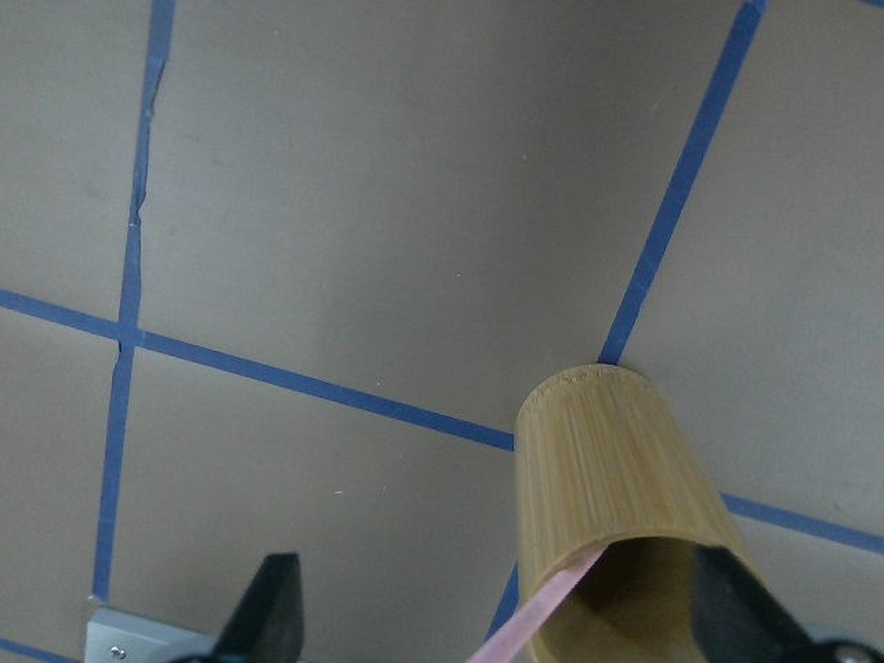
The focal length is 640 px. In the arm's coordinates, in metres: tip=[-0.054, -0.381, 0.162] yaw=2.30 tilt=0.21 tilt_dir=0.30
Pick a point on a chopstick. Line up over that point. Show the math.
Chopstick: pixel (532, 623)
Going straight down, the gripper lands at: (497, 351)
Offset right in the picture ≈ 0.011 m
Offset up in the picture ≈ -0.026 m
Picture right, in the arm's axes = (cos(yaw), sin(yaw)) = (cos(2.30), sin(2.30)) = (-0.666, 0.746)
Picture up, in the arm's axes = (-sin(yaw), cos(yaw)) = (-0.746, -0.666)
Move = offset right × picture right + offset up × picture up = 0.011 × (-0.666, 0.746) + (-0.026) × (-0.746, -0.666) = (0.012, 0.026) m
Target = tip + move = (-0.054, -0.381) + (0.012, 0.026) = (-0.042, -0.355) m
Distance to move = √(0.012² + 0.026²) = 0.029 m
Already lined up (within 0.02 m)? 0.029 ≥ 0.02, so no
